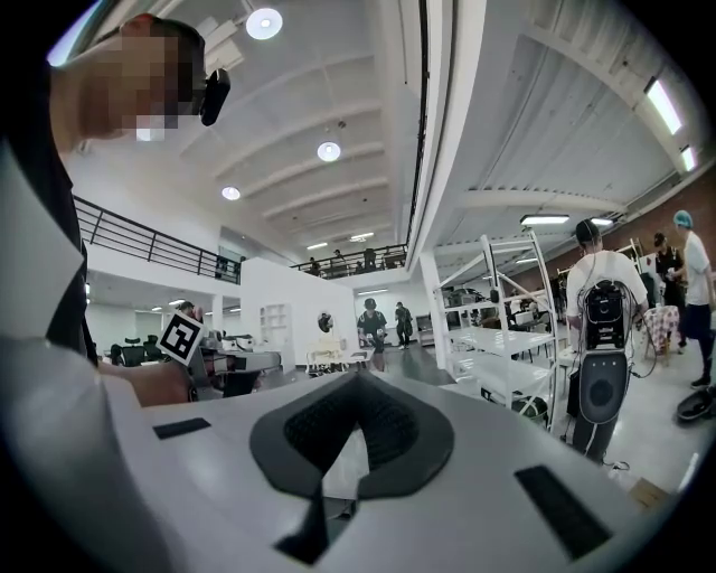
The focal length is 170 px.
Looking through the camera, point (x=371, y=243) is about 345.6 in away.
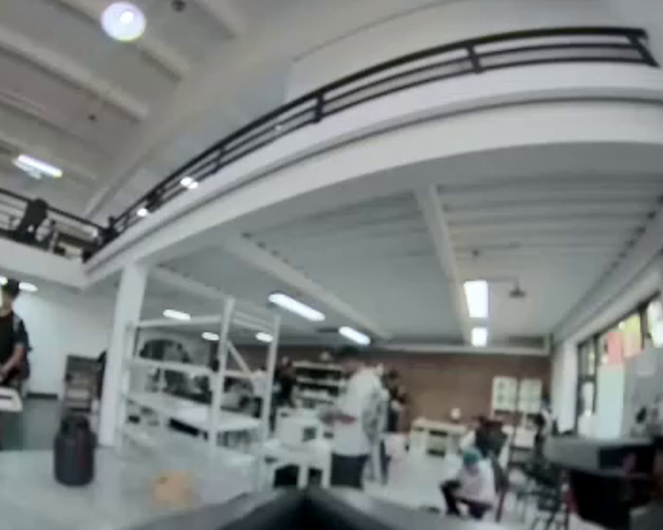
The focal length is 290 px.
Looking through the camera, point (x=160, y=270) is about 153.7 in away.
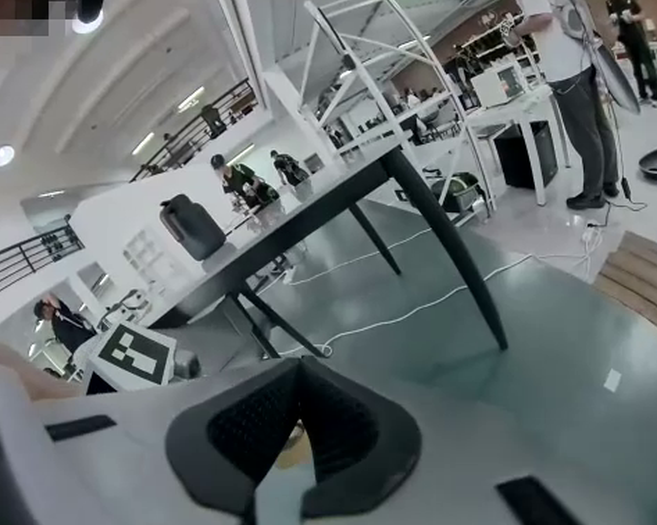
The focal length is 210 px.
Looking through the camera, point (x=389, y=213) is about 77.7 in away.
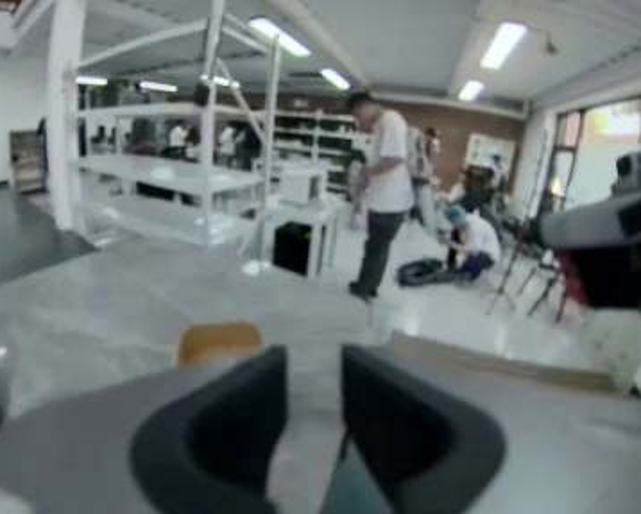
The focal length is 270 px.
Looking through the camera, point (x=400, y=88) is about 202.4 in away.
